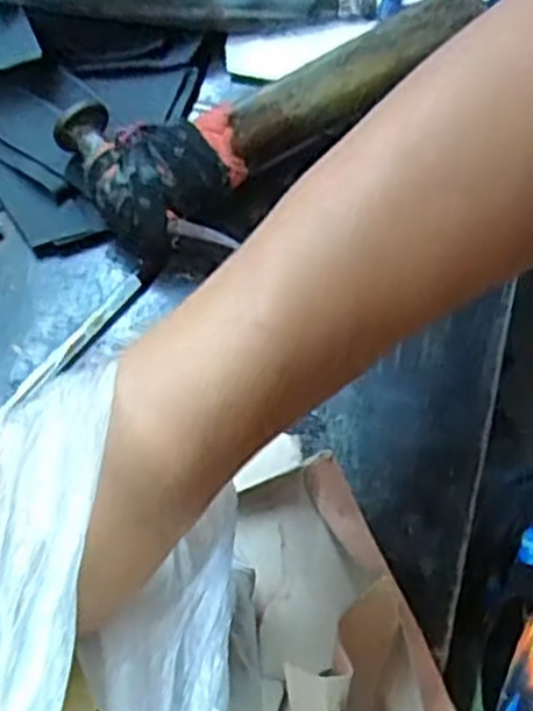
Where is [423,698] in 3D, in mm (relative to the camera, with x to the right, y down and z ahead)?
(61, 135, 308)

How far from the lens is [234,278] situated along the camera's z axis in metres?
0.263

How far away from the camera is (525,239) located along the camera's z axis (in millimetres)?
283

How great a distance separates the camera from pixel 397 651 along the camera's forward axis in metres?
0.317

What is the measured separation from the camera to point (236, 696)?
11.39 inches

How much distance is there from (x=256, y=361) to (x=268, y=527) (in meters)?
0.129

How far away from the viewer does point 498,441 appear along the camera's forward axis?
45.27 inches

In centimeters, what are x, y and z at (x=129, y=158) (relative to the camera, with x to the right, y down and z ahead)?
(-6.5, -9.0, 41.3)

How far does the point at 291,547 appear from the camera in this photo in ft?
1.141

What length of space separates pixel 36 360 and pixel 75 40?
0.176m

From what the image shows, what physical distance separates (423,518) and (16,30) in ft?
1.031

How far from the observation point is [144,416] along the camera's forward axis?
242 mm

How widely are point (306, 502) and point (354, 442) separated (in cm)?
4.0

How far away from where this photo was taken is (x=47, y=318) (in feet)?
1.360

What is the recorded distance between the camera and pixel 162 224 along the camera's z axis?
0.408 metres

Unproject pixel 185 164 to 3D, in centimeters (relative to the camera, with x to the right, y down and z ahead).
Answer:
(-3.8, -8.6, 40.9)

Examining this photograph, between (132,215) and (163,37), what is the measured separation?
0.406 ft
